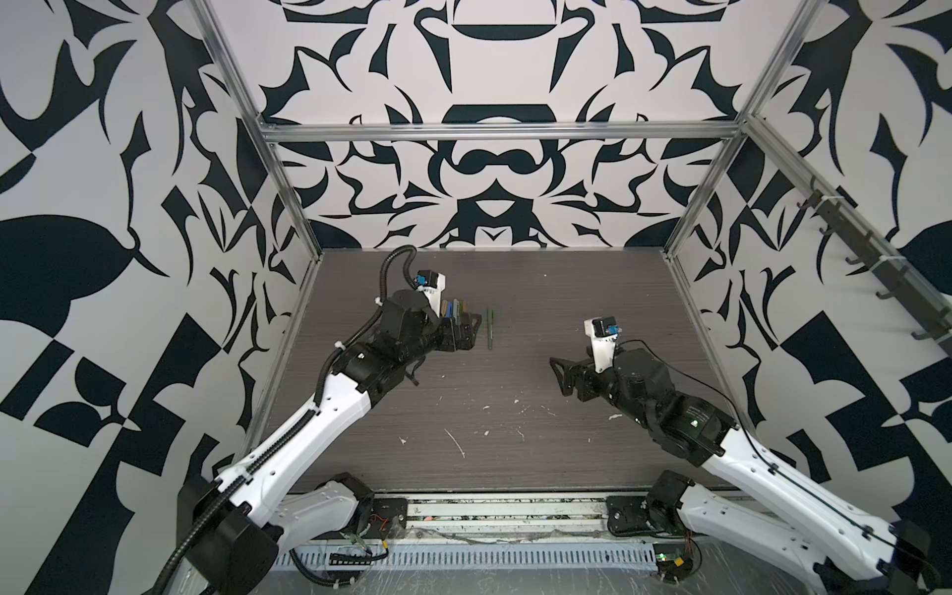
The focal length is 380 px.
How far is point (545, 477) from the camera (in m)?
0.807
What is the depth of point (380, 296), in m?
0.558
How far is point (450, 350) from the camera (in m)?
0.670
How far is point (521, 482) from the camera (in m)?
0.798
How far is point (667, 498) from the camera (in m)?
0.655
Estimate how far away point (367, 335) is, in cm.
58.0
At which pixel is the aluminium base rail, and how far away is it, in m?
(523, 521), 0.751 m
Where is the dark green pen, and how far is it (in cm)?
(508, 319), 107.4 cm
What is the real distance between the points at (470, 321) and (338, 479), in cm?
36.0
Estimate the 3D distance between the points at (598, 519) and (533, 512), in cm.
13.4
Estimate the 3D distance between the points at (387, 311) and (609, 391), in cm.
37.9
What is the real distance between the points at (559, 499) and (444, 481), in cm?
24.3
